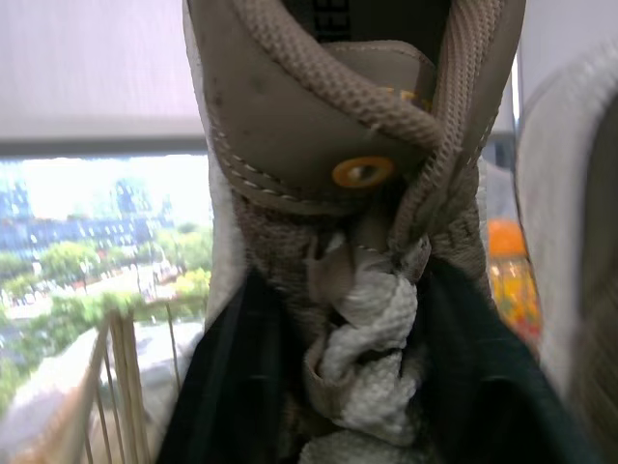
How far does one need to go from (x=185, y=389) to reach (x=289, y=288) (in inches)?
0.97

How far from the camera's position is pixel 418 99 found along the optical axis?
61 mm

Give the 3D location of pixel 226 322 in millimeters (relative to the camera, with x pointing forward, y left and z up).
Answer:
(70, 16, -16)

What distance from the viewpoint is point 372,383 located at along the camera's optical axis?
0.067m

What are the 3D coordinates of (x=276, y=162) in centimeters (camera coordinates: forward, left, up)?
(6.2, 0.6, 1.1)

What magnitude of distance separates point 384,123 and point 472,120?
0.017 meters

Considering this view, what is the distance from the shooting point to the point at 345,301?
0.214 feet

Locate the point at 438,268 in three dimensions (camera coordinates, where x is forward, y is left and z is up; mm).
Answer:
(79, -26, -7)

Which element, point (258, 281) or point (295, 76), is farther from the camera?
point (258, 281)

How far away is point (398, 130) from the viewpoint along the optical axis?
5.3 centimetres

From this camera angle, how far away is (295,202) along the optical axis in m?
0.064

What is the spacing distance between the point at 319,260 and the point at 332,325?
1.2cm

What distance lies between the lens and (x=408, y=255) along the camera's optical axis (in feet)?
0.225

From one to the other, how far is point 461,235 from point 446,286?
0.62 inches

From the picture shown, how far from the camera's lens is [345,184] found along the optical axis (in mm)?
60

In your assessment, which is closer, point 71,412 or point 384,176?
point 384,176

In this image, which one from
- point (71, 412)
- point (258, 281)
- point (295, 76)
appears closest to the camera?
point (295, 76)

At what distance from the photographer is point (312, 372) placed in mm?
69

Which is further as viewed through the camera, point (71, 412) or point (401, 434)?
point (71, 412)

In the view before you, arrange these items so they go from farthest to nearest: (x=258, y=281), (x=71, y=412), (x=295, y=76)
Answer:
(x=71, y=412) > (x=258, y=281) > (x=295, y=76)

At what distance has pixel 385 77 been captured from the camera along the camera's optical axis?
0.063 meters

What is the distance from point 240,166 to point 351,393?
0.044 meters

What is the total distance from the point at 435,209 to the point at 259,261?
1.35 inches
